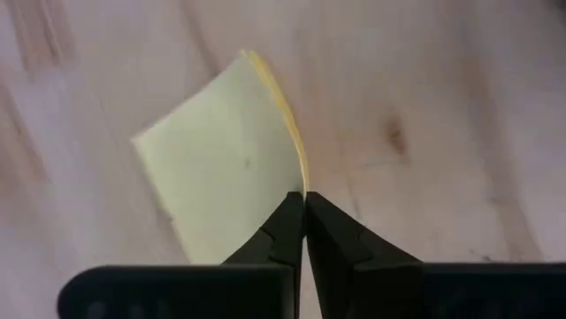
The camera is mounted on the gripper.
Q1. Could you check if the surface at (432, 19) is closer to the camera than 30 centimeters?
A1. Yes

Q2. Depth estimate for the surface at (30, 292), please.
A2. 15.8 centimeters

Q3. Where along the depth axis is the surface at (539, 83), counting from the camera?
A3. 12.4 centimeters

Q4. Tell me which of the surface at (95, 97) and the surface at (324, 252) sits nearer to the lens.
A4. The surface at (324, 252)

Q5. i need the depth for the surface at (490, 207)
A5. 13.4 centimeters

